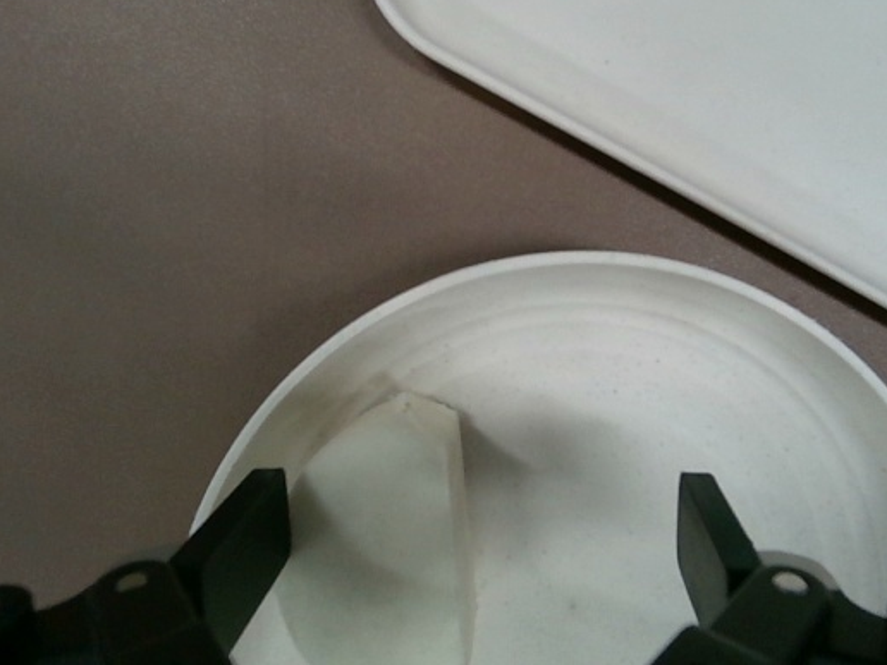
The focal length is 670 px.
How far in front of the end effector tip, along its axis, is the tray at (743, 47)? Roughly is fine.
1 inch
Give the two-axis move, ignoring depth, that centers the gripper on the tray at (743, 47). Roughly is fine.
right: 3 inches, up: 5 inches
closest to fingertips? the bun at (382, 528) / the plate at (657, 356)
the bun
